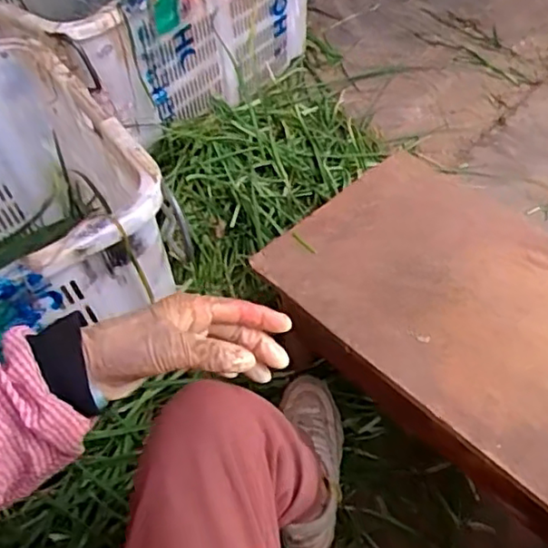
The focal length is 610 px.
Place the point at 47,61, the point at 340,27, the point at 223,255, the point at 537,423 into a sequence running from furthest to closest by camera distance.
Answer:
the point at 340,27 → the point at 223,255 → the point at 47,61 → the point at 537,423

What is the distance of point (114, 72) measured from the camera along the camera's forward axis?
1.051 m

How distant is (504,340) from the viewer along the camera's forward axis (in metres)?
0.649

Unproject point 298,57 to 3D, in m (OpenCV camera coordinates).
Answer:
(0.061, -0.513, 1.464)

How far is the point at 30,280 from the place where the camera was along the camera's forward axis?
0.644 meters

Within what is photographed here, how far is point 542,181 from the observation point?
1211 mm

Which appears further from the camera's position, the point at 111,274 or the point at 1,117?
the point at 1,117

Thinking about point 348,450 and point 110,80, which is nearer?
point 348,450

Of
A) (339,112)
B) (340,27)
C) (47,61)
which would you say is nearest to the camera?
(47,61)

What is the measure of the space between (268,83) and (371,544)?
990 mm

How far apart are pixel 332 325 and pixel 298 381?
239 mm

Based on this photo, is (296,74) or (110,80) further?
(296,74)

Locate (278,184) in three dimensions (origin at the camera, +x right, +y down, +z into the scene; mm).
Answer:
(11, -165, 1142)

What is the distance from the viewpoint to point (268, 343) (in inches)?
18.19

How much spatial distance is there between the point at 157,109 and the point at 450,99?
0.662 metres

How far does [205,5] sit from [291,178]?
0.346m

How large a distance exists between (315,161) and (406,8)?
652 millimetres

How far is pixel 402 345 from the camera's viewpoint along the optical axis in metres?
0.657

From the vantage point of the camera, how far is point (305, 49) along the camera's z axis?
1.504 metres

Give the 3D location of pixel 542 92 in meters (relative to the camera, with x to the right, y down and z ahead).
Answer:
(0.634, -0.429, 1.399)

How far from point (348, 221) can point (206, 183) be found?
1.341ft

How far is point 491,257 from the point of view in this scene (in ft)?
2.368

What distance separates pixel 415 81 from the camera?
142.2 cm
